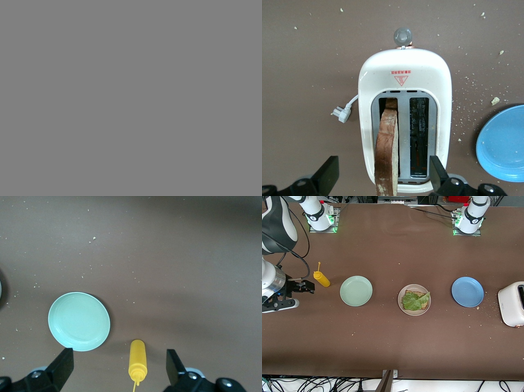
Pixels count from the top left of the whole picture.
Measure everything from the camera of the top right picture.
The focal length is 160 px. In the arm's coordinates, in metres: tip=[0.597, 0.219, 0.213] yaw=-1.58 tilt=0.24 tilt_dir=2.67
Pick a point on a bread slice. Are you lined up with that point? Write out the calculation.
Bread slice: at (386, 153)
Where the gripper would land: (384, 159)
Error right in the picture ≈ 0.004 m
Error up in the picture ≈ 0.010 m
Picture right, in the arm's axes = (cos(yaw), sin(yaw)) = (cos(-1.58), sin(-1.58)) = (-0.009, -1.000)
Picture up, in the arm's axes = (-sin(yaw), cos(yaw)) = (1.000, -0.009)
Move = error right × picture right + error up × picture up = 0.004 × (-0.009, -1.000) + 0.010 × (1.000, -0.009) = (0.010, -0.004) m
Goal = tip + move = (0.597, 0.219) + (0.010, -0.004) = (0.607, 0.215) m
Length of the move = √(0.010² + (-0.004)²) = 0.011 m
Lined up (within 0.02 m)? 0.011 < 0.02, so yes
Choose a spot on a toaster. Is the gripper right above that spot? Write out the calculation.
Toaster: at (403, 118)
Where the gripper would land: (384, 159)
Error right in the picture ≈ 0.018 m
Error up in the picture ≈ 0.018 m
Picture right, in the arm's axes = (cos(yaw), sin(yaw)) = (cos(-1.58), sin(-1.58)) = (-0.009, -1.000)
Picture up, in the arm's axes = (-sin(yaw), cos(yaw)) = (1.000, -0.009)
Move = error right × picture right + error up × picture up = 0.018 × (-0.009, -1.000) + 0.018 × (1.000, -0.009) = (0.018, -0.018) m
Goal = tip + move = (0.597, 0.219) + (0.018, -0.018) = (0.615, 0.201) m
Length of the move = √(0.018² + (-0.018)²) = 0.025 m
Lined up (within 0.02 m)? 0.025 ≥ 0.02, so no
